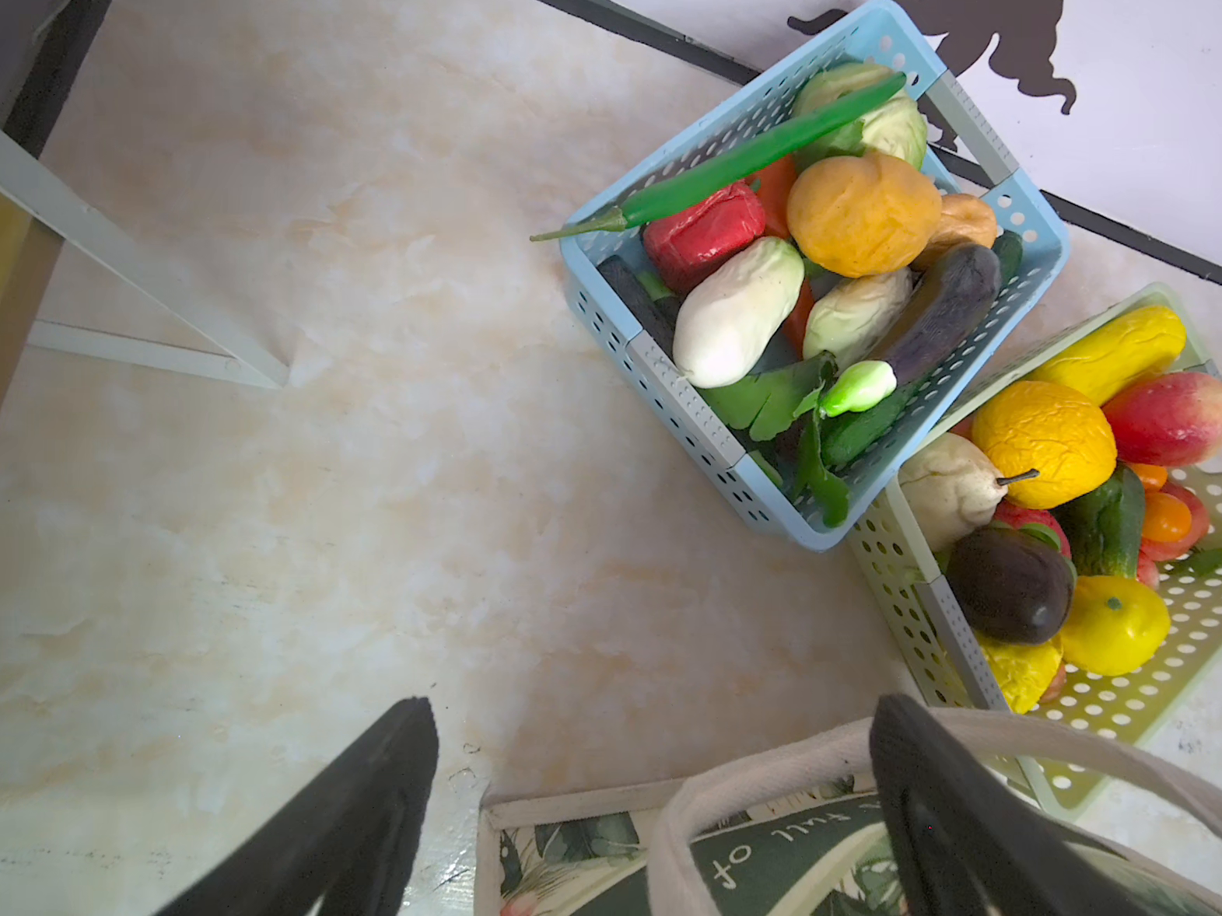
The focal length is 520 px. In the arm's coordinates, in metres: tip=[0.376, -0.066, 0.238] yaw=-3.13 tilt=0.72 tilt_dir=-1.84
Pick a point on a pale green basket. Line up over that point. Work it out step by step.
Pale green basket: pixel (1120, 706)
Spot straight below the gripper: (552, 610)
Gap right in the picture ≈ 0.347 m
Gap up in the picture ≈ -0.060 m
Picture right, in the arm's axes = (cos(yaw), sin(yaw)) = (cos(-3.13), sin(-3.13)) = (-1.000, -0.012)
Picture up, in the arm's axes = (-sin(yaw), cos(yaw)) = (0.012, -1.000)
Move = gap right × picture right + gap up × picture up = 0.347 × (-1.000, -0.012) + (-0.060) × (0.012, -1.000) = (-0.348, 0.056) m
New position = tip + move = (0.376, -0.066) + (-0.348, 0.056) = (0.028, -0.010) m
Length of the move = √((-0.348)² + 0.056²) = 0.352 m
Lined up already (within 0.02 m)? 0.352 ≥ 0.02, so no
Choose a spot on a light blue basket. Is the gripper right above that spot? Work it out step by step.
Light blue basket: pixel (877, 36)
Spot straight below the gripper: (552, 610)
Gap right in the picture ≈ 0.202 m
Gap up in the picture ≈ 0.353 m
Picture right, in the arm's axes = (cos(yaw), sin(yaw)) = (cos(-3.13), sin(-3.13)) = (-1.000, -0.012)
Picture up, in the arm's axes = (-sin(yaw), cos(yaw)) = (0.012, -1.000)
Move = gap right × picture right + gap up × picture up = 0.202 × (-1.000, -0.012) + 0.353 × (0.012, -1.000) = (-0.198, -0.355) m
New position = tip + move = (0.376, -0.066) + (-0.198, -0.355) = (0.178, -0.421) m
Length of the move = √((-0.198)² + (-0.355)²) = 0.406 m
Lined up (within 0.02 m)? 0.406 ≥ 0.02, so no
